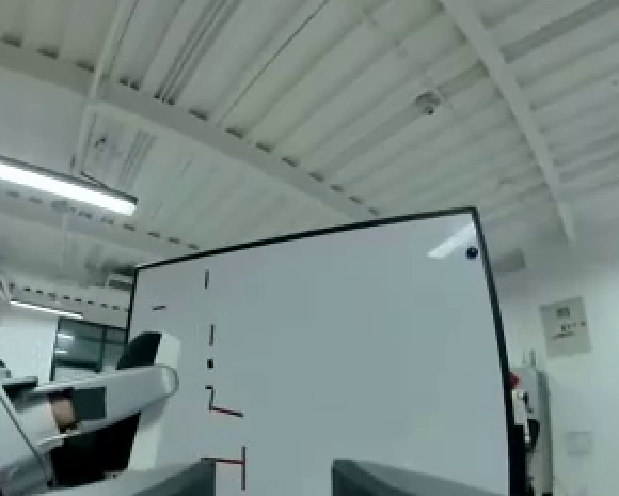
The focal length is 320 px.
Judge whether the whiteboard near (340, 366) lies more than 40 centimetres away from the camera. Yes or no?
yes
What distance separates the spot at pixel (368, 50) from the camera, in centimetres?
It's 167.6 centimetres away.
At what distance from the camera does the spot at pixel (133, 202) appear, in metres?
The depth is 2.052 metres.
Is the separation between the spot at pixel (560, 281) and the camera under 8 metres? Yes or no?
yes
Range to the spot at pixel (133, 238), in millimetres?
Maybe 3060 millimetres.
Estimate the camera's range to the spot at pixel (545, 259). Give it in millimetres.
3543 millimetres.
